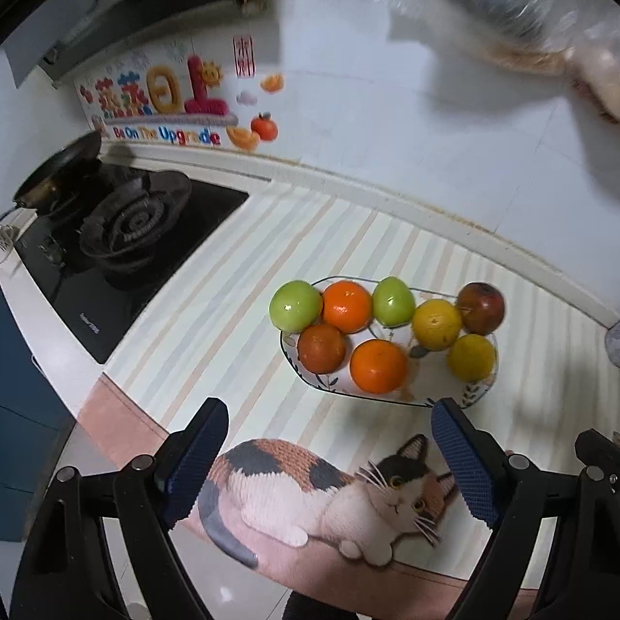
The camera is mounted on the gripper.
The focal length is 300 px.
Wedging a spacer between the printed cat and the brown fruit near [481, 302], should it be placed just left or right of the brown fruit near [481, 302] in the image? Left
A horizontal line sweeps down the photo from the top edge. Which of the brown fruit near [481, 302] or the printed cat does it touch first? The brown fruit
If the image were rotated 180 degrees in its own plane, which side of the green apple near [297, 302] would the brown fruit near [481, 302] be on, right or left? Left
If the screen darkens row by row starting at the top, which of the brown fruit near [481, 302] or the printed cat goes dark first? The brown fruit
